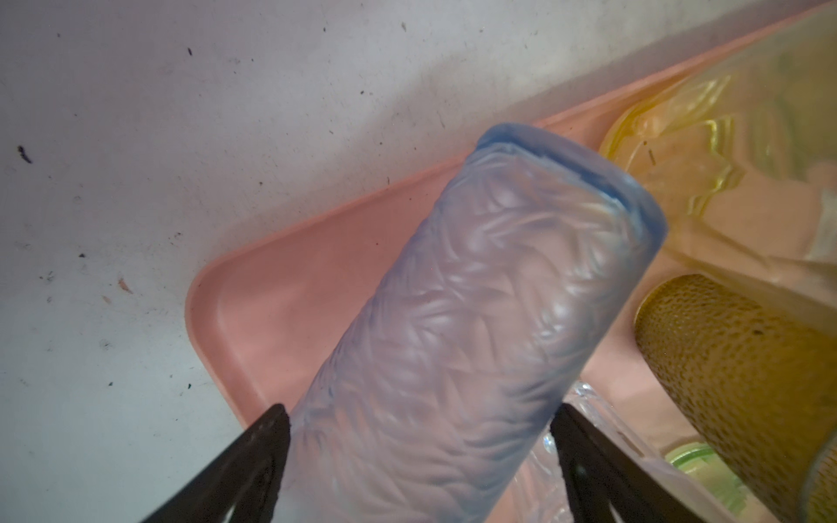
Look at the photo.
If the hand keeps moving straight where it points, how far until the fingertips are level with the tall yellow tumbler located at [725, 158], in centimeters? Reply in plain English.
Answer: The remaining forward travel before the fingers are even with the tall yellow tumbler located at [725, 158] is 7.2cm.
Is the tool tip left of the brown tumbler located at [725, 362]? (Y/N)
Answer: Y
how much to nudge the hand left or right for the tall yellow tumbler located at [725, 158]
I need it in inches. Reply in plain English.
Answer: Measured left/right from the fingertips, the tall yellow tumbler located at [725, 158] sits 5.4in to the right.
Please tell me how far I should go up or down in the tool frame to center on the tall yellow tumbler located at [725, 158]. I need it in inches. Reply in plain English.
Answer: The TCP, moving up or down in the gripper's own frame to center on the tall yellow tumbler located at [725, 158], needs to go 2.6in up.
